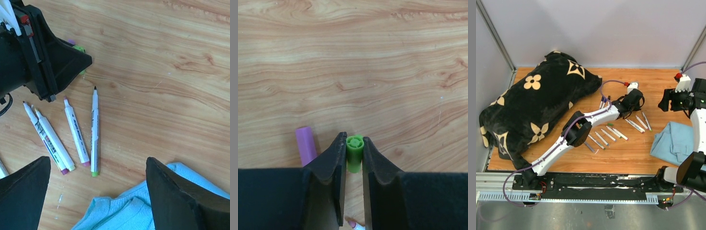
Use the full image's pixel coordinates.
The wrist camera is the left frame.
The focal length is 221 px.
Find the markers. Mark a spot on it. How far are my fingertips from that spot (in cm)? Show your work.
Where the fingertips would meet: pixel (97, 163), depth ≈ 14.9 cm
Markers: pixel (75, 138), depth ≈ 33.0 cm
Ahead = object depth - fingertip depth = 33.0 - 14.9 = 18.1 cm
Right of the fingertips ≈ -4.0 cm
Down from the fingertips ≈ -1.3 cm
Total distance = sqrt(ahead^2 + right^2 + down^2) = sqrt(18.1^2 + (-4.0)^2 + (-1.3)^2) = 18.6 cm
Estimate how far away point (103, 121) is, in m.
0.33
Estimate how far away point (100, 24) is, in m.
0.33
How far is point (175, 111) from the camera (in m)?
0.32
